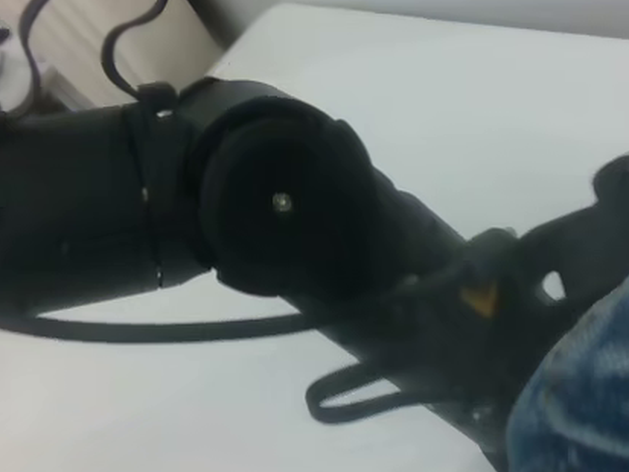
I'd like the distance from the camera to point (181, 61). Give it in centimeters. Estimated at 94.1 cm.
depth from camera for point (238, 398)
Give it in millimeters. Somewhere near 582 mm.
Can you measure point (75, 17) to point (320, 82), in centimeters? That's roughly 25.2 cm.
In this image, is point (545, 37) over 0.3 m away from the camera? yes
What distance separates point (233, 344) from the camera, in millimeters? Somewhere near 618 mm.
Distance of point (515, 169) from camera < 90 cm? yes
